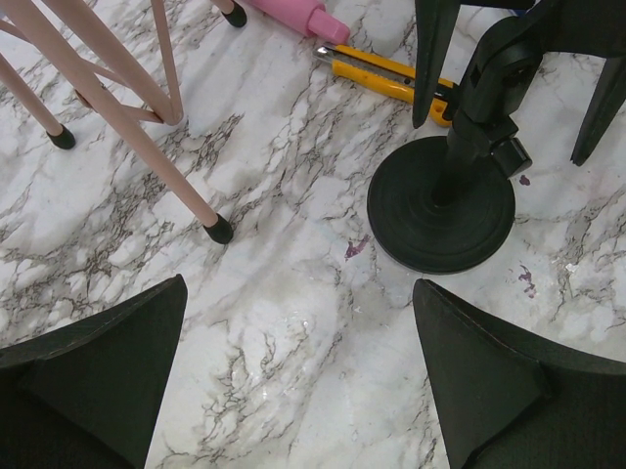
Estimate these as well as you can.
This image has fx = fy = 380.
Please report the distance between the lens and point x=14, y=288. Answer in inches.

about 14.2 in

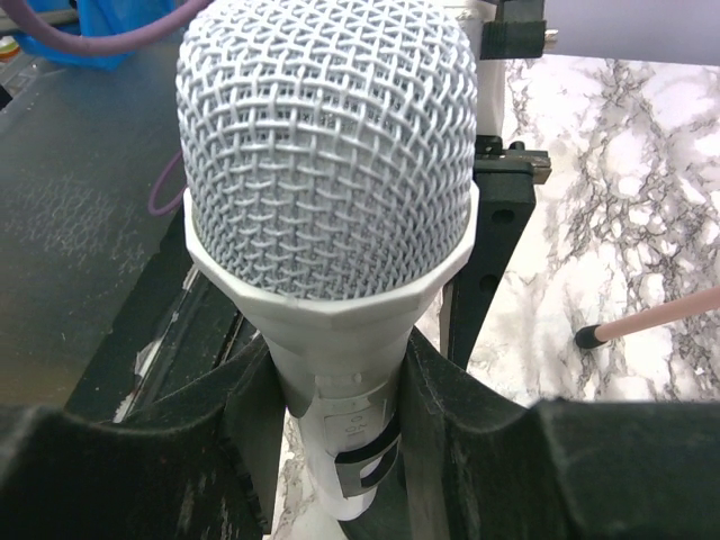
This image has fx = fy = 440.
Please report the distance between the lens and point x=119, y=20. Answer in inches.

about 27.2 in

